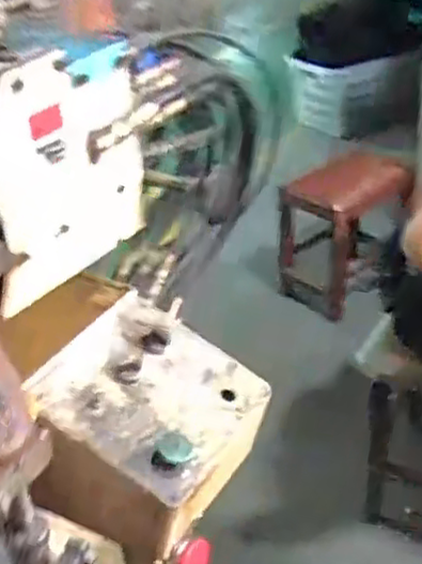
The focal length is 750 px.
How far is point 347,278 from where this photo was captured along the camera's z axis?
2.357 m

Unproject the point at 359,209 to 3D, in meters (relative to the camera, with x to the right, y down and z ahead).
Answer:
(0.493, -0.233, 2.557)

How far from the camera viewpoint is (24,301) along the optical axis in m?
0.725

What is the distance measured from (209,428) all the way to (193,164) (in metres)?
0.351

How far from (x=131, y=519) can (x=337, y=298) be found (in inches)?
63.19

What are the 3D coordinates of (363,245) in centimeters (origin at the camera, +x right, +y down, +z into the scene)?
(54.2, -12.2, 271.1)

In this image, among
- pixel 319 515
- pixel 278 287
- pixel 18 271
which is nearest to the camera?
pixel 18 271

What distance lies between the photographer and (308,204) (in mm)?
2288

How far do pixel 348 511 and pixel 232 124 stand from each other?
1247mm

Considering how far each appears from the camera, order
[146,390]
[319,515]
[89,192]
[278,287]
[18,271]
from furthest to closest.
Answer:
[278,287] → [319,515] → [146,390] → [89,192] → [18,271]

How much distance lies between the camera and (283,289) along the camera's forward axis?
2.387 meters

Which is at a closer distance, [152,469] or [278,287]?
[152,469]

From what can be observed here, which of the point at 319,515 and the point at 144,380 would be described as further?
the point at 319,515

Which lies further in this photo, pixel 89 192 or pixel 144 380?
pixel 144 380

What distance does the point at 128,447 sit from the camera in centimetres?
83.2

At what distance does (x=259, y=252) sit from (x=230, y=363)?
154.8 cm

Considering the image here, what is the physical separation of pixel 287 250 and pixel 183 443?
189.5cm

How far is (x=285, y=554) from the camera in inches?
59.65

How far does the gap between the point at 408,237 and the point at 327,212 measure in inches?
46.61

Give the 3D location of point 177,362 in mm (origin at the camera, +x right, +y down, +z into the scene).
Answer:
(-41, 100, 928)

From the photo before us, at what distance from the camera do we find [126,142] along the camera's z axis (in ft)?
2.629

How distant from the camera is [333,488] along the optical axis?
1949 millimetres

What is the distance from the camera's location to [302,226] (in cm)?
260.3
